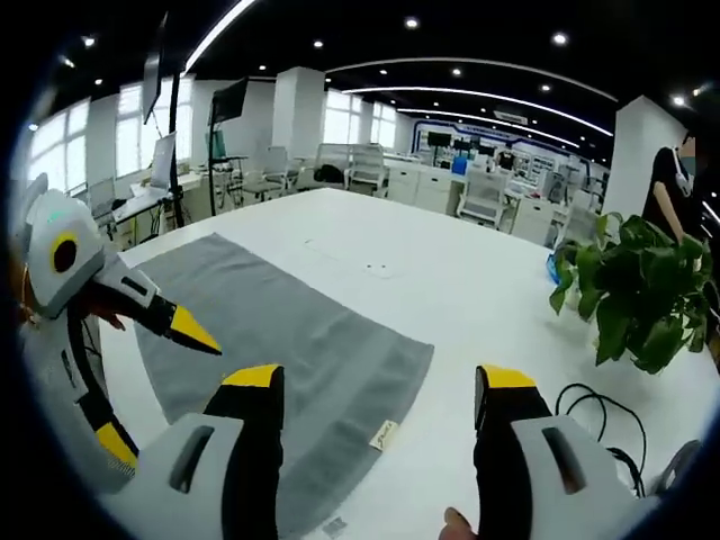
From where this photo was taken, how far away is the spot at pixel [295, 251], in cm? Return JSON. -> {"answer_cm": 58.4}
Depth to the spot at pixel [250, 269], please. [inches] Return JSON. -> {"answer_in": 19.1}
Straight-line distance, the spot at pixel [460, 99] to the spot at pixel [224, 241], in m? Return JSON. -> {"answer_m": 6.608}
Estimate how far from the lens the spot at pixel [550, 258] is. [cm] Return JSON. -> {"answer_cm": 63.5}
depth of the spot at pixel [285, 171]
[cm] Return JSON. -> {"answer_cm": 326.3}
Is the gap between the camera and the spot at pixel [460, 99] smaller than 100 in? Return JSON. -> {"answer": false}
